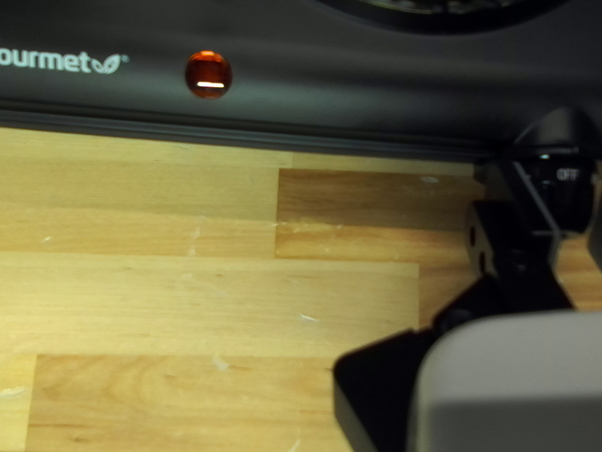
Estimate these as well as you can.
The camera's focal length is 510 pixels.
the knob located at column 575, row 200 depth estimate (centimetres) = 14
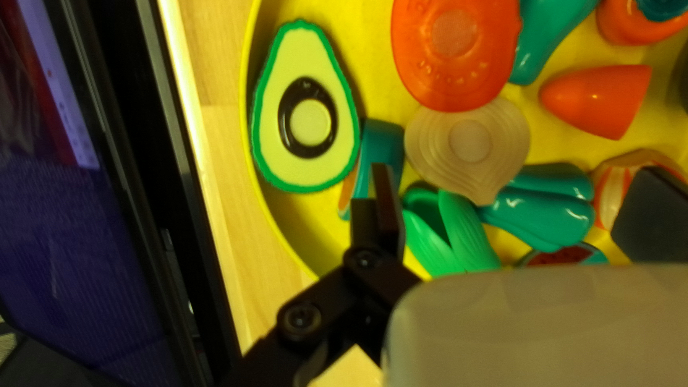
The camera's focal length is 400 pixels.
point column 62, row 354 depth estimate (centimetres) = 31
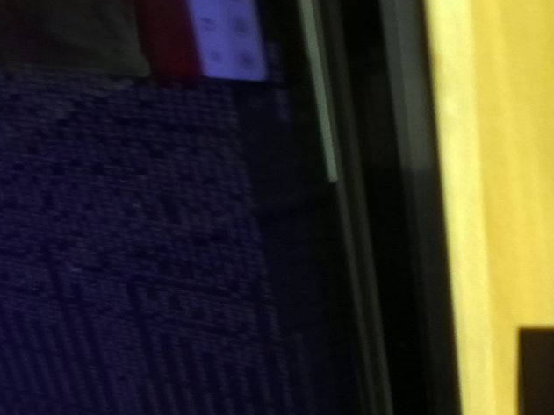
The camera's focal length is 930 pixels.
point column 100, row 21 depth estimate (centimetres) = 21
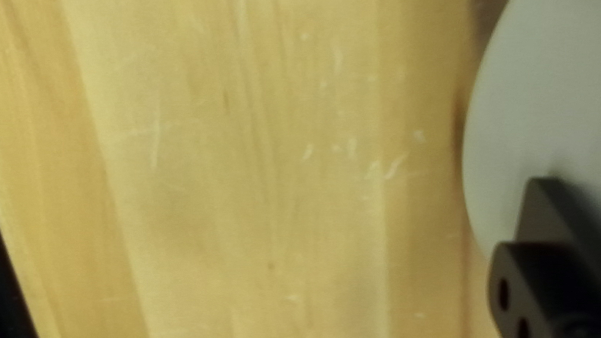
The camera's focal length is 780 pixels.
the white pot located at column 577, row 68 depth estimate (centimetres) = 15
